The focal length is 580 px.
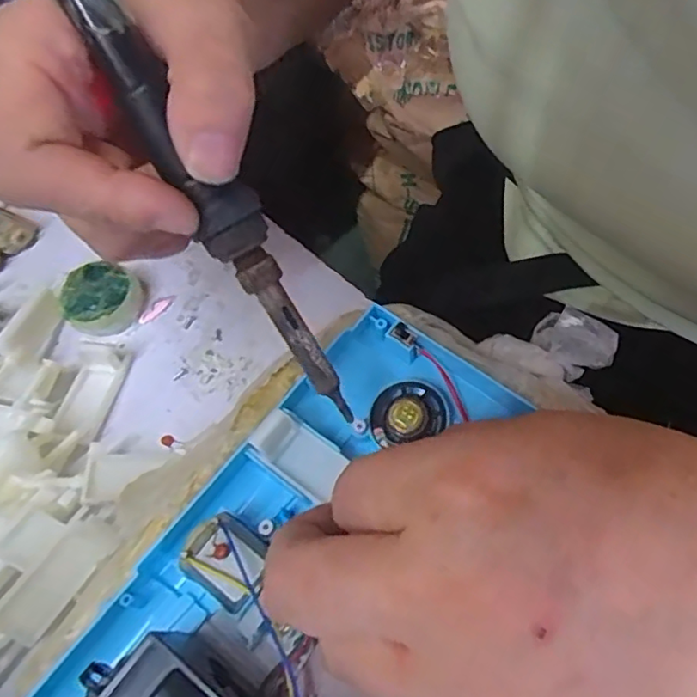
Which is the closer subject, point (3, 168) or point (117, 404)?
point (3, 168)

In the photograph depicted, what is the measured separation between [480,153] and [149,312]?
229 millimetres

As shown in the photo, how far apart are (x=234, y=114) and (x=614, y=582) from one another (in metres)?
0.150

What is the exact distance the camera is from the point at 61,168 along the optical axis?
155 millimetres

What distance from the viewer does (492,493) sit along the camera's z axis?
0.134m

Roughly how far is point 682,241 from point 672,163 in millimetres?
33

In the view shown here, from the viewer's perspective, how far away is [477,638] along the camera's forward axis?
0.432 ft

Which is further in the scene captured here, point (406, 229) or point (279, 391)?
point (406, 229)

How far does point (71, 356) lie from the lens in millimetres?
295

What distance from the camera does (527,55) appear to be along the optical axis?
199mm

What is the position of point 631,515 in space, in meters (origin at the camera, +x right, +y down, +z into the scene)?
(0.064, 0.037, 0.128)

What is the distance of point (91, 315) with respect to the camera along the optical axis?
28.3 centimetres

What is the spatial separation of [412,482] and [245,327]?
163 mm

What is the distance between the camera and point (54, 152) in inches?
6.15

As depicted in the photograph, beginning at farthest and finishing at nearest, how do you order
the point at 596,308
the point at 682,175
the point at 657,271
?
the point at 596,308
the point at 657,271
the point at 682,175

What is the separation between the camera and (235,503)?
0.223 metres

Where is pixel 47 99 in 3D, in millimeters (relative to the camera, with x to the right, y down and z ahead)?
(-77, -66, 158)

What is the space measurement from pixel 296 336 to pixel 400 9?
62.5cm

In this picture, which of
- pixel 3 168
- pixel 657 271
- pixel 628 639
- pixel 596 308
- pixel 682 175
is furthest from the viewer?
pixel 596 308

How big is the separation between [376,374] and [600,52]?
14.7 centimetres

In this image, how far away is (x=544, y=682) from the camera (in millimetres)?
131

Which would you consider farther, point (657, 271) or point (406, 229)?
point (406, 229)

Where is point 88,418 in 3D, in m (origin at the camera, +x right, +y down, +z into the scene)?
(-0.105, 0.026, 0.274)
